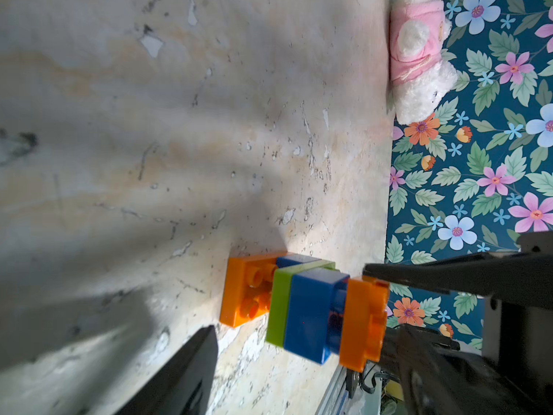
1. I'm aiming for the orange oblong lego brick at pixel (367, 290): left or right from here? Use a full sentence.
In this image, the orange oblong lego brick at pixel (367, 290) sits on the gripper's right.
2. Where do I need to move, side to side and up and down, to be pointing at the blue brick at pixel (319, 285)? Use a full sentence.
The gripper is lined up with the blue brick at pixel (319, 285) once it moves 0.4 centimetres right and 0.8 centimetres up.
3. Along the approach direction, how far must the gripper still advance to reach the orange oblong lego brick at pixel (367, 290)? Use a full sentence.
Looking down the gripper's axis, the fingertips are behind the orange oblong lego brick at pixel (367, 290) by 1.3 centimetres.
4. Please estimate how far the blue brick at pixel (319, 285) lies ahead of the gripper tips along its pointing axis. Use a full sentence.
The forward distance from the fingertips along the approach axis to the blue brick at pixel (319, 285) is 1.8 centimetres.
